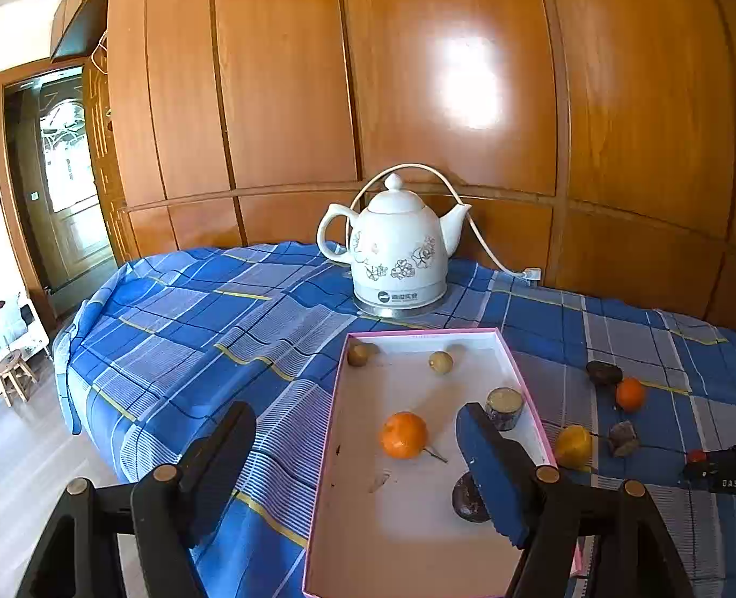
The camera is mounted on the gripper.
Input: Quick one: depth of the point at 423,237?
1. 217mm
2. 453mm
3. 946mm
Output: 2
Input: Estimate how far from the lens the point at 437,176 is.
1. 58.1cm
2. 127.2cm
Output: 1
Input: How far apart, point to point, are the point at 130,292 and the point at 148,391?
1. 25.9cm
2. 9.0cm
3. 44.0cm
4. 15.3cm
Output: 3
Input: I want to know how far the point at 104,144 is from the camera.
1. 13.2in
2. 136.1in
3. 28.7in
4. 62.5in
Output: 4
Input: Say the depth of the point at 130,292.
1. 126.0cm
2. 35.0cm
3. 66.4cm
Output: 3
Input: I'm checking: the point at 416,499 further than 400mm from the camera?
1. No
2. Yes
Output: 1
